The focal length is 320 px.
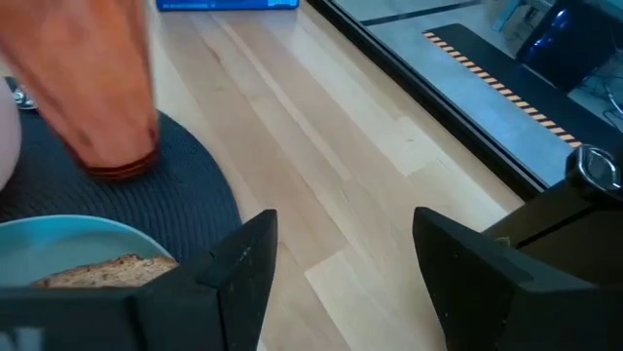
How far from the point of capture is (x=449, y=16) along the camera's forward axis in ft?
8.479

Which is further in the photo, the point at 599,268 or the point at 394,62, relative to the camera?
the point at 394,62

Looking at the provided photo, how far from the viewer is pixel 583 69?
1.891 meters

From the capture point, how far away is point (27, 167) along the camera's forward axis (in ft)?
0.792

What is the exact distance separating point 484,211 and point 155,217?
0.290 metres

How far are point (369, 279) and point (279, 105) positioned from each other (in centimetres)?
19.8

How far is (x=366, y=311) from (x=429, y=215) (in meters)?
0.154

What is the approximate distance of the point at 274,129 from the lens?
0.315 metres

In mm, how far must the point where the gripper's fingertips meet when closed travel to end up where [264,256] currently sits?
33

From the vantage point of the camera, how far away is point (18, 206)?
222 millimetres

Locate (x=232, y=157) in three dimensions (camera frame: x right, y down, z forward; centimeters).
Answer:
(-7.1, -1.5, 28.5)

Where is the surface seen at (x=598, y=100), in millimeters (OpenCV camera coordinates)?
(1894, -479, 2056)

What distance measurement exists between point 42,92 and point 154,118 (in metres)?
0.070

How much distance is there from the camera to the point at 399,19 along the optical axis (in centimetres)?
237.6

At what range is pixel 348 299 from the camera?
0.744ft

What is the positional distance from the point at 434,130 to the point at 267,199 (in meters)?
0.215

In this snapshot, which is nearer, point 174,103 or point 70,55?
point 70,55

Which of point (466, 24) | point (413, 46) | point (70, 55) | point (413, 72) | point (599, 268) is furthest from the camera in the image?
point (466, 24)

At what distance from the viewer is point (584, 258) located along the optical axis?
14.4 centimetres

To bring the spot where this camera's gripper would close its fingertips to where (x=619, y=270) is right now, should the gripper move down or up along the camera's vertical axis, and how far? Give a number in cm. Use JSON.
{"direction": "down", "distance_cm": 2.1}

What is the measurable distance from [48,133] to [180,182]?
123 millimetres

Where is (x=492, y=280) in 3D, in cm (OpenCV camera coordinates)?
(3.8, 2.2, 6.5)

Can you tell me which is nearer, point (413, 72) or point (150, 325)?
point (150, 325)

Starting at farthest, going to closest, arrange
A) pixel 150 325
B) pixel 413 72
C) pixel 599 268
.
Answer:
pixel 413 72 → pixel 599 268 → pixel 150 325

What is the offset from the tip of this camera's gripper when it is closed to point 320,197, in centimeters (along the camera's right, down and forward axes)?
(-0.2, 0.2, 16.7)

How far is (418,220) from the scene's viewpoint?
0.101 m

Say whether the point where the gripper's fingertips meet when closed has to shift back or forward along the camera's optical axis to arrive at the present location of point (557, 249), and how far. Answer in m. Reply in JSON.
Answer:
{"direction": "forward", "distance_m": 0.053}
